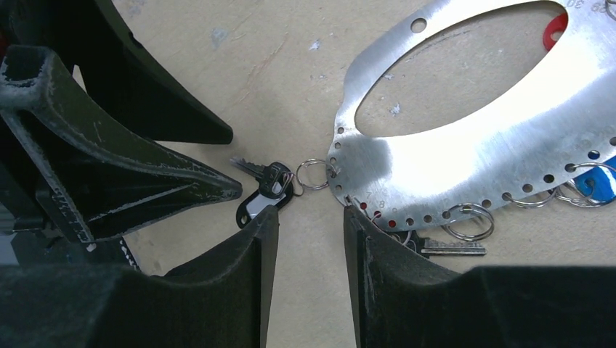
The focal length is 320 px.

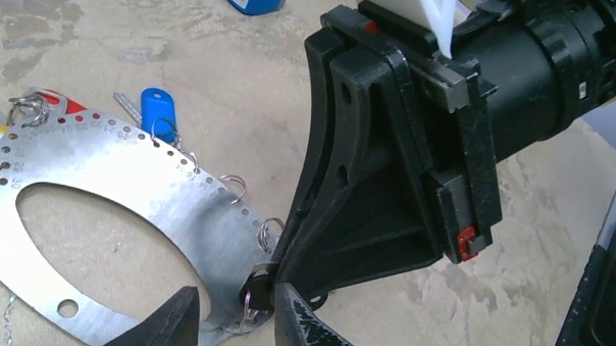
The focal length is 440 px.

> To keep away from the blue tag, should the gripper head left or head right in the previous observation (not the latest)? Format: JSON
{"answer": "left"}
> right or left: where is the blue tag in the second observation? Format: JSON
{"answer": "left"}
